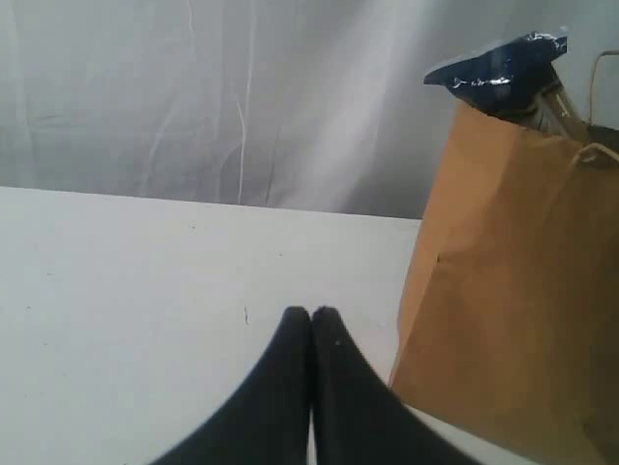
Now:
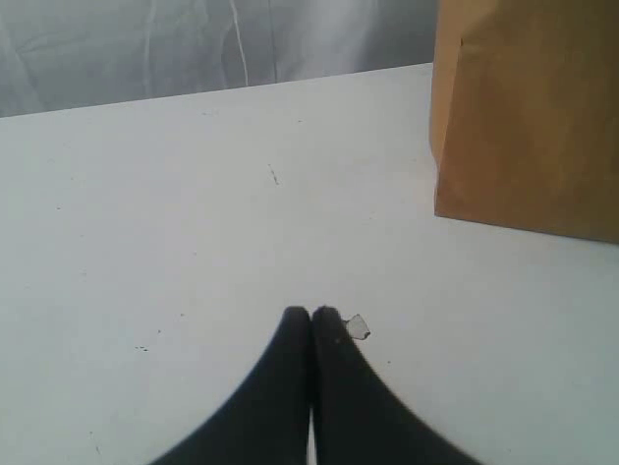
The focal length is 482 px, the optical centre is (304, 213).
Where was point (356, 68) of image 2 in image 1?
[343, 208]
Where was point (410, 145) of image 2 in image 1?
[378, 308]
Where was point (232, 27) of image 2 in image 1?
[238, 147]
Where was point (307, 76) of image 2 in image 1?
[296, 202]
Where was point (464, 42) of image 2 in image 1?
[440, 260]
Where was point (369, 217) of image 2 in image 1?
hidden
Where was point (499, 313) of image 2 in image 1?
out of view
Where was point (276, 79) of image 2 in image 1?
[267, 201]
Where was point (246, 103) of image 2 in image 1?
[234, 223]
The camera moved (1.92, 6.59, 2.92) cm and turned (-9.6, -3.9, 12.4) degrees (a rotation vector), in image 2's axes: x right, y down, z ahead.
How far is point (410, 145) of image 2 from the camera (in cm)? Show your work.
Match in image 1: (378, 308)
Lens distortion: small
Corrected for the turn = (378, 308) rotated by (9.6, 3.9, -12.4) degrees = (420, 206)
Shift in y = 206 - 145 = 61 px
Pixels from centre = 206 - 213 = -7 px
Depth = (focal length · move down - pixels from centre · move ahead) / shift = (482 · 6.59 - (-7) · 2.92) / 61 = (3176.38 - (-20.44)) / 61 = 3196.82 / 61 = 52.4 cm
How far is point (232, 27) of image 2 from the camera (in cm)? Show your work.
Match in image 1: (238, 147)
Lens distortion: small
Corrected for the turn = (238, 147) rotated by (9.6, 3.9, -12.4) degrees = (247, 76)
Shift in y = 76 - 27 = 49 px
Pixels from centre = 76 - 213 = -137 px
Depth = (focal length · move down - pixels from centre · move ahead) / shift = (482 · 6.59 - (-137) · 2.92) / 49 = (3176.38 - (-400.04)) / 49 = 3576.42 / 49 = 73.0 cm
